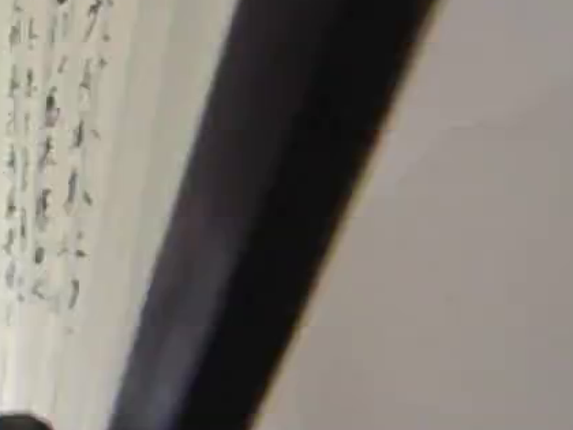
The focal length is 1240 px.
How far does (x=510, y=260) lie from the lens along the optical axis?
0.37 meters

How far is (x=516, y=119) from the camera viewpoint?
0.37m

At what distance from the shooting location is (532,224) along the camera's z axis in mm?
363

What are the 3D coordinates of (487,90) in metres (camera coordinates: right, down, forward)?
(0.059, -0.037, 0.379)

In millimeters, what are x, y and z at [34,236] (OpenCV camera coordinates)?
(-35, 3, 170)

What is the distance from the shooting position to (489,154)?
1.242 feet

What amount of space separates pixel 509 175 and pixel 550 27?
43 mm

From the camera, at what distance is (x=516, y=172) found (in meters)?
0.37

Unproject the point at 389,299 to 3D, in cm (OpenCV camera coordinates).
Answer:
(3.3, 2.8, 41.6)

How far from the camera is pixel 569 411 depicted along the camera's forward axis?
350mm

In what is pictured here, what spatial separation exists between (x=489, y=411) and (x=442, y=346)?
26 mm

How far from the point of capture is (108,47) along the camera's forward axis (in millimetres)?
147

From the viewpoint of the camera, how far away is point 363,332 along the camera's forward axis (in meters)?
0.43

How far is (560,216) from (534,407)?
54 mm

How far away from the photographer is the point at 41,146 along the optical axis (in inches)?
6.46
